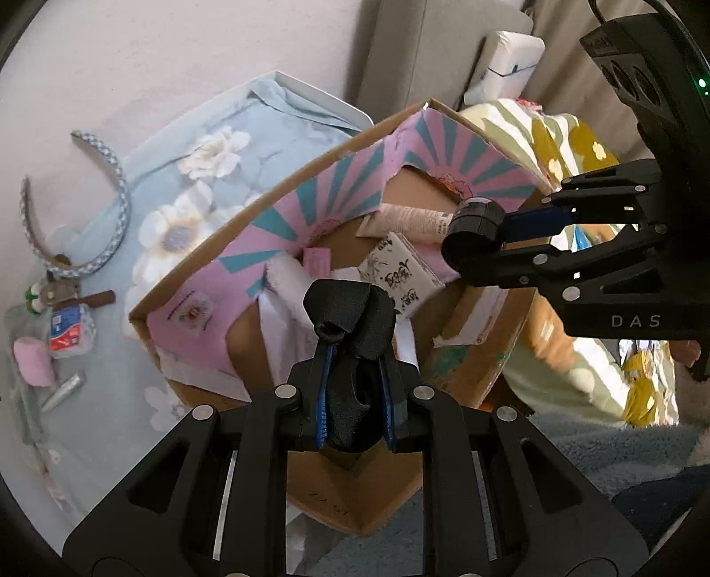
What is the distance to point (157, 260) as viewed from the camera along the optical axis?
22.1cm

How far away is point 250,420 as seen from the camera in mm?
63

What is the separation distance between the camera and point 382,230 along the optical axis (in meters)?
0.241

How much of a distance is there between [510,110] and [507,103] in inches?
1.39

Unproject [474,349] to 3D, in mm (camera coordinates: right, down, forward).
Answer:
(81, 48, 170)

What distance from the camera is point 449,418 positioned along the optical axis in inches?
2.50

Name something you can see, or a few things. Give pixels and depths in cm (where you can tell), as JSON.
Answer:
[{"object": "pale blue floral cloth", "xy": [195, 147], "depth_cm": 27.5}, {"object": "cream tube", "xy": [417, 220], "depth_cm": 22.3}, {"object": "cardboard box", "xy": [337, 502]}, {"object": "white printed packet", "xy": [400, 278]}, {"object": "silver tube", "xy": [65, 391]}, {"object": "crumpled black cloth", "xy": [351, 320], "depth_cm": 9.7}]

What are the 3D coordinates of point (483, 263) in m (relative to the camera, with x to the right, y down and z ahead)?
(0.064, -0.007, 0.127)

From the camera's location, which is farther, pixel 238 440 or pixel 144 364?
pixel 144 364

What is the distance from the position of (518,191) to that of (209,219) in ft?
1.026

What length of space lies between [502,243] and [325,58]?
17.03 inches

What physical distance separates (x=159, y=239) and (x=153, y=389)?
0.152 meters

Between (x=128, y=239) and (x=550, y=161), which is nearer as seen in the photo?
(x=128, y=239)

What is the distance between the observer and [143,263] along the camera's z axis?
0.714ft

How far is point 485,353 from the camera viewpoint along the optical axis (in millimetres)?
158

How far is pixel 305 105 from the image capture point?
1.033ft

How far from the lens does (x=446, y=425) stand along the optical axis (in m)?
0.061

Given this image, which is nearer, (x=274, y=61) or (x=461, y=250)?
(x=461, y=250)
